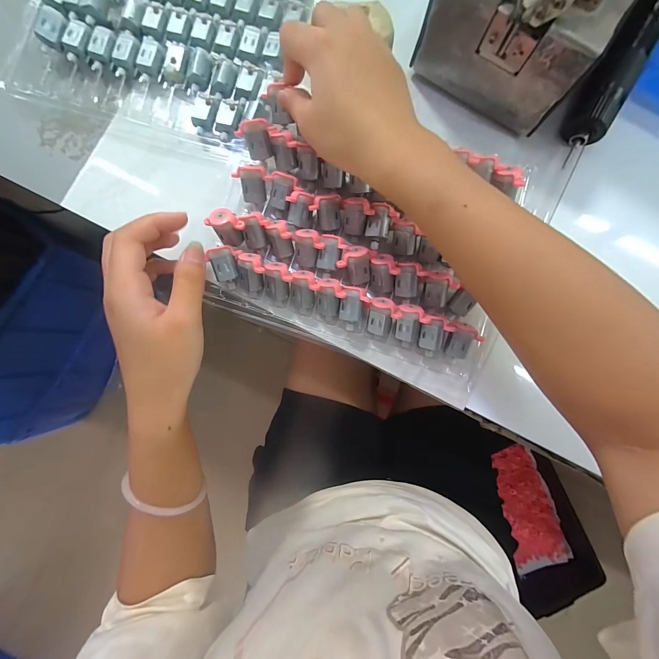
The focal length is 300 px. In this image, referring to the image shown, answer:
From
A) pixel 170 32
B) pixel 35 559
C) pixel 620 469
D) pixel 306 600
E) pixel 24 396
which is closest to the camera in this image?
pixel 620 469

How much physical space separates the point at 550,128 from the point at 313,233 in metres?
0.247

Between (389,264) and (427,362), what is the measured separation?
0.089m

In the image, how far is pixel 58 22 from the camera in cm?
26.2

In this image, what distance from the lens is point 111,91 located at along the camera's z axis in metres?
0.271

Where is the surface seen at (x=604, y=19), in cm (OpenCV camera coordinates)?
(18.3, -20.5, 19.7)

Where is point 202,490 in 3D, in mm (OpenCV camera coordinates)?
(-110, 138, 256)

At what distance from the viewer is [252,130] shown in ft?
0.768

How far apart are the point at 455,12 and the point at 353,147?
0.487ft

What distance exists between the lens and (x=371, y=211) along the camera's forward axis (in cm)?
23.8

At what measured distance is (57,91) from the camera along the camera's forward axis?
0.886 feet

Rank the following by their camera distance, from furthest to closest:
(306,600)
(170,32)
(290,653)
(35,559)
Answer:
(35,559), (170,32), (306,600), (290,653)

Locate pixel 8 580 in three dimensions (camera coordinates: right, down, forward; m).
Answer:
(-1.156, 0.903, 1.068)

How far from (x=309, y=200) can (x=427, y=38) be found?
0.165m

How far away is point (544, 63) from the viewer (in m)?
0.215

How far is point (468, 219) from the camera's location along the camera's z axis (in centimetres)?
16.5

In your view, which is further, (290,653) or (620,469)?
(290,653)

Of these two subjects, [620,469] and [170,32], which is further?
[170,32]

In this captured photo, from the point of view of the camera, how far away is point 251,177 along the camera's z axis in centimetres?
23.9

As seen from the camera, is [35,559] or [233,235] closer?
[233,235]

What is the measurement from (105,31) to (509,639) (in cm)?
56.9

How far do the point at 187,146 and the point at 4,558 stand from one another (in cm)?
171.4

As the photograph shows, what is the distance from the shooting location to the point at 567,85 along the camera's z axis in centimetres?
21.9
